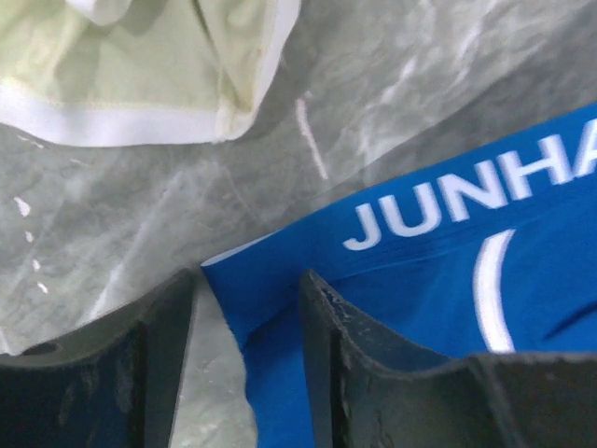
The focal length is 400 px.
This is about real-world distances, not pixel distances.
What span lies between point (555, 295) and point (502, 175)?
6.5 centimetres

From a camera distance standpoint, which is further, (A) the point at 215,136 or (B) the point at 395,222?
(B) the point at 395,222

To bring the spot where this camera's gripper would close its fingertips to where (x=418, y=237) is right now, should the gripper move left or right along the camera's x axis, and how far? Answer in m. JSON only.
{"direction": "right", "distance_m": 0.064}

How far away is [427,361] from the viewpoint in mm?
68

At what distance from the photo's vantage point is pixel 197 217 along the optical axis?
0.144 meters

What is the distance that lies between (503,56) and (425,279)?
0.286 feet

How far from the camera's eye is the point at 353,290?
16.1 cm

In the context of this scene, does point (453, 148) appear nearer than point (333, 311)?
No

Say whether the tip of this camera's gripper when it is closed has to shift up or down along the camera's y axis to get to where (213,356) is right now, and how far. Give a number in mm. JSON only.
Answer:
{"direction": "down", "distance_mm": 35}

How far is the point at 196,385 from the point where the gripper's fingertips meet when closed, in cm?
5.6

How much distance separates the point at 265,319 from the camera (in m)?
0.159

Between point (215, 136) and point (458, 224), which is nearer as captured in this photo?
point (215, 136)

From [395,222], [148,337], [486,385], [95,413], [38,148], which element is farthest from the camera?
[395,222]

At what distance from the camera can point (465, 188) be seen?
0.492 ft

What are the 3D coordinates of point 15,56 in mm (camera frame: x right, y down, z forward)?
(-81, -48, 108)

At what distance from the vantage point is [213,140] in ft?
0.414

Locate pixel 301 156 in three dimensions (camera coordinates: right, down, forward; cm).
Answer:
(0.1, -2.4, 14.6)

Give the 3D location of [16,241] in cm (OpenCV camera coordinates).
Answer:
(-9.9, 0.6, 13.1)

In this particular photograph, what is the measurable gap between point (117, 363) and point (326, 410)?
46mm

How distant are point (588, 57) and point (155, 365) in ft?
0.607

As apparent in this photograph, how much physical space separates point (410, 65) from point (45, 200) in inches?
5.35

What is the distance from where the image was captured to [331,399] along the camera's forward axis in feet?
0.270

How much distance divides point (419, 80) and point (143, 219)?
111mm

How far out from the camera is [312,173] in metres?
0.149

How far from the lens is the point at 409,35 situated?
143 millimetres

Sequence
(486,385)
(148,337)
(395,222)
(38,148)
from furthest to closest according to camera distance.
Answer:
1. (395,222)
2. (38,148)
3. (148,337)
4. (486,385)

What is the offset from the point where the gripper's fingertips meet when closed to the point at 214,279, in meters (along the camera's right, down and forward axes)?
(-0.011, 0.002, 0.001)
